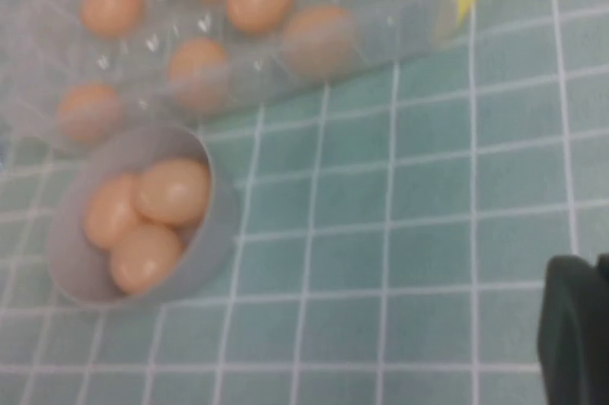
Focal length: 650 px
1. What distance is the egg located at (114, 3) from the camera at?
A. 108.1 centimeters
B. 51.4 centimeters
B
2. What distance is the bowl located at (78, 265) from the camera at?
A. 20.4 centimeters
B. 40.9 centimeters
B
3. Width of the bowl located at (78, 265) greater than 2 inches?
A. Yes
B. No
A
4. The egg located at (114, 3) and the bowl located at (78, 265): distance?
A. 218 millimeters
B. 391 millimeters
A
